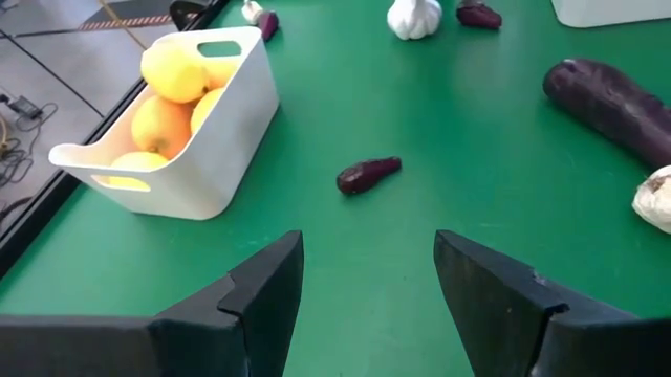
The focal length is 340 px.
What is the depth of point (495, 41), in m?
0.38
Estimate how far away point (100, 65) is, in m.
2.50
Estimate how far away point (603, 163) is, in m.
0.26
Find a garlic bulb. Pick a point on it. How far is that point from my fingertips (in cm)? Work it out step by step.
Where the fingertips would meet: pixel (369, 250), depth ≈ 11.0 cm
Garlic bulb: pixel (417, 21), depth ≈ 39.3 cm
Forward = object depth − fingertip depth = 39.3 − 11.0 = 28.3 cm
Right of the fingertips ≈ 8.2 cm
Down from the fingertips ≈ -21.7 cm
Straight-line distance = √(forward² + right² + down²) = √(28.3² + 8.2² + (-21.7)²) = 36.6 cm
